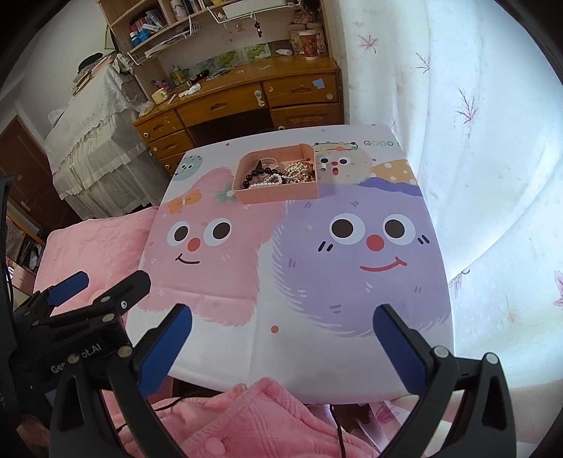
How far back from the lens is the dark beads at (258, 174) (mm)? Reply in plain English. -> In this image, the depth of the dark beads at (258, 174) is roughly 471 millimeters.
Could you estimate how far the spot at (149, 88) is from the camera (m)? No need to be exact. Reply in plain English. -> Measured from the camera, the spot at (149, 88) is 0.96 meters away.
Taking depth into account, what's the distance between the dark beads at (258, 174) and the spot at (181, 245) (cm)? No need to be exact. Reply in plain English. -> The straight-line distance between the dark beads at (258, 174) and the spot at (181, 245) is 24 centimeters.
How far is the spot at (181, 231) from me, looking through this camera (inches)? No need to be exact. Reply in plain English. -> From the viewpoint of this photo, the spot at (181, 231) is 19 inches away.
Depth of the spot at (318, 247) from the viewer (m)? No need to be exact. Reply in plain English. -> The range from the camera to the spot at (318, 247) is 0.38 meters.
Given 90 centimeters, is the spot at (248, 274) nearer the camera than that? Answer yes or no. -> yes
